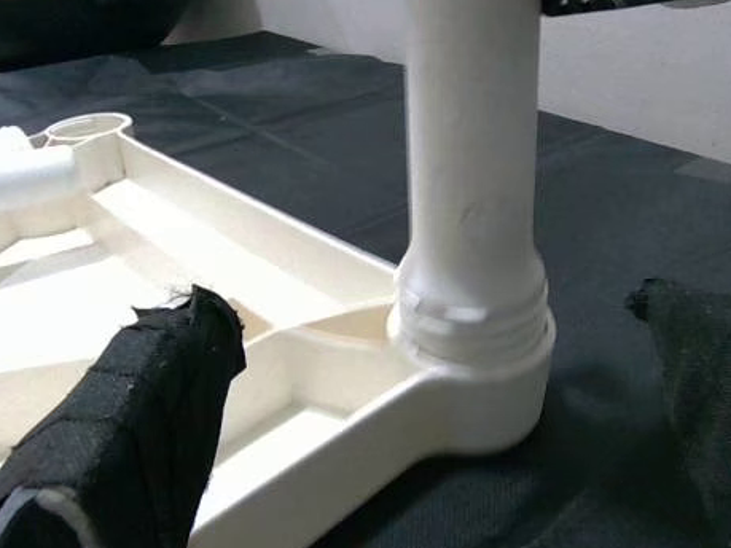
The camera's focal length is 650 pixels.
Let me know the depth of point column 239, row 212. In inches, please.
approximately 13.5 inches
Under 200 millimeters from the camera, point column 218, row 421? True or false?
true
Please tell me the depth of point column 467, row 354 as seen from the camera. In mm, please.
approximately 204 millimeters
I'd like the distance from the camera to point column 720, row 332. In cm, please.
approximately 8.1 centimeters
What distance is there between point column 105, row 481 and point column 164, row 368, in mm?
approximately 16 millimeters
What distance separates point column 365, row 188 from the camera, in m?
approximately 0.420 meters
